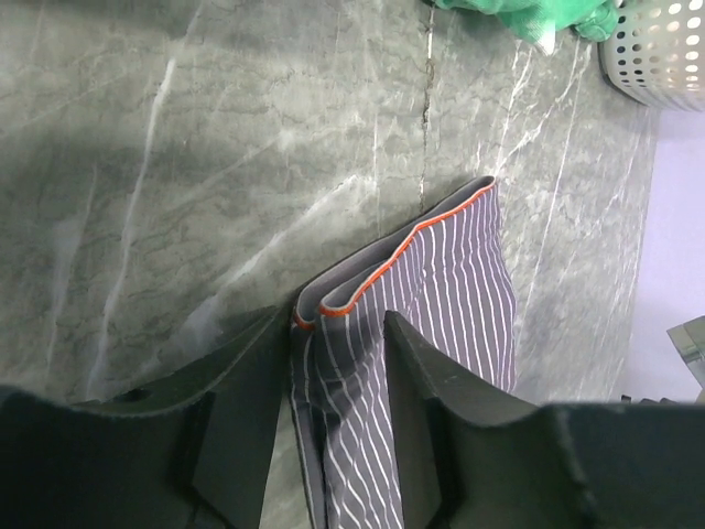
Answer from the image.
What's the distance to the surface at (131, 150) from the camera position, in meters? About 0.11 m.
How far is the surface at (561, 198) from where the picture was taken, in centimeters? About 35 cm.
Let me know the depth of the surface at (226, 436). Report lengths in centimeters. About 8 cm.
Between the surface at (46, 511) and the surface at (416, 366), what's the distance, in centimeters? About 7 cm.
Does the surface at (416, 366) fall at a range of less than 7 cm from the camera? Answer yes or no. No.
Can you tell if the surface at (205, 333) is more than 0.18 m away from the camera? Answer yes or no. No.
